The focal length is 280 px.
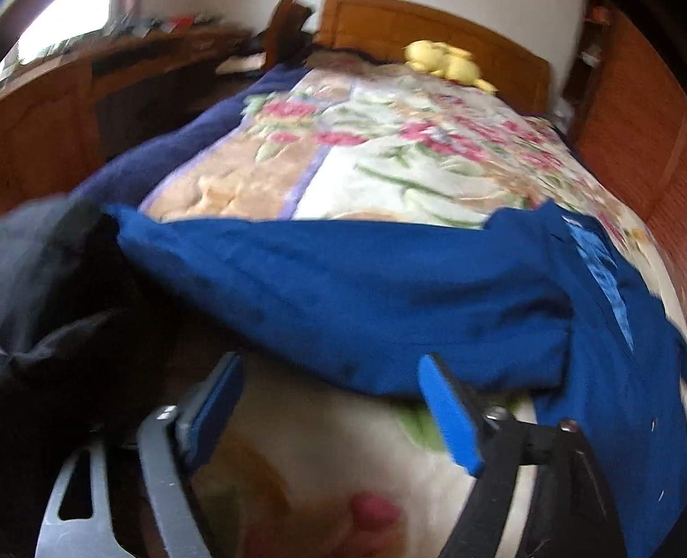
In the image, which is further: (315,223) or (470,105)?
(470,105)

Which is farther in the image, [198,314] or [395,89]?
[395,89]

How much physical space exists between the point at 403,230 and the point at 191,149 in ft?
0.97

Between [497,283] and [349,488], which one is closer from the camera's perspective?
[349,488]

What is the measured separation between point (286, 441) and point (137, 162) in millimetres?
338

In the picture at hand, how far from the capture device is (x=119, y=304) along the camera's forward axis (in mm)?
84

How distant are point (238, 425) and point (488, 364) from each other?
142mm

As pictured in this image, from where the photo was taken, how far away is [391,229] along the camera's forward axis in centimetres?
21.7

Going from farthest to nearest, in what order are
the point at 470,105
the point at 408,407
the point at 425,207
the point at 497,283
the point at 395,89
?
the point at 470,105 > the point at 395,89 > the point at 425,207 > the point at 497,283 > the point at 408,407

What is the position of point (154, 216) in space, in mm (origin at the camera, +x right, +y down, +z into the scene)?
(-172, -58, 209)

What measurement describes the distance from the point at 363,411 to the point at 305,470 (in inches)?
1.79

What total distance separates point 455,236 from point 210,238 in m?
0.19

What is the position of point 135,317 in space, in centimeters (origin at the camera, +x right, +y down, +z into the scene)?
(-8.9, 1.6, 9.6)

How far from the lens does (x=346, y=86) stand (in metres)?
0.72

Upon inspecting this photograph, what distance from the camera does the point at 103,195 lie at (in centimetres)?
19.8

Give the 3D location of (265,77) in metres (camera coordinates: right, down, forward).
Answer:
(-0.232, -0.628, 0.674)

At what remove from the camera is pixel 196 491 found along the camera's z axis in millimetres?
93

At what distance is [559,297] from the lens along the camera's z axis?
6.92 inches

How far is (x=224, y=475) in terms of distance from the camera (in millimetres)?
103

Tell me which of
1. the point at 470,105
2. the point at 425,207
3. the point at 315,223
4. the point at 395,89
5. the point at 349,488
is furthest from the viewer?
the point at 470,105

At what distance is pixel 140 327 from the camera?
0.10 m

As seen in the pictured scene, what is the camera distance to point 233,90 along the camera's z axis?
824 mm

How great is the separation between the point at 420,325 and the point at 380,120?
499 mm
